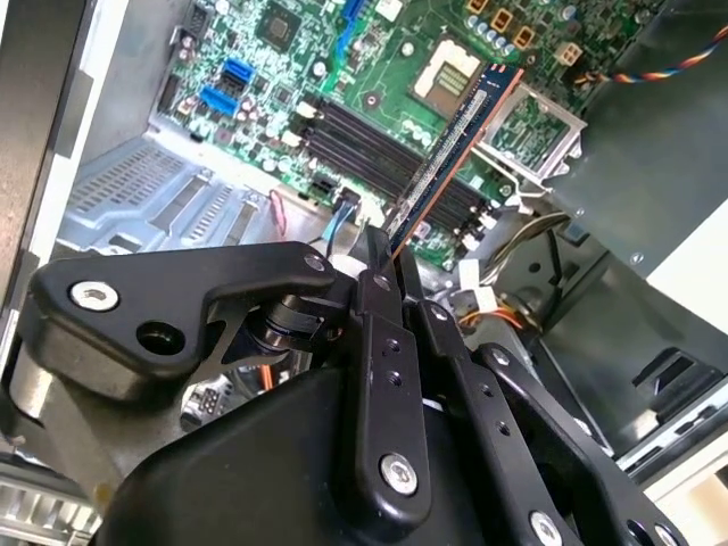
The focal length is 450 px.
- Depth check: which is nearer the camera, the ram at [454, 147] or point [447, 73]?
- the ram at [454, 147]
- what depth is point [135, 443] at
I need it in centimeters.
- approx. 6.4 cm
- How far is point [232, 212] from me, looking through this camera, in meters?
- approx. 0.288 m
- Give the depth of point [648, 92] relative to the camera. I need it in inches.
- approx. 10.4 in
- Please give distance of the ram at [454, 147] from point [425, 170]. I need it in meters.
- approx. 0.013 m
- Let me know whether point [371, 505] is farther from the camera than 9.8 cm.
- no
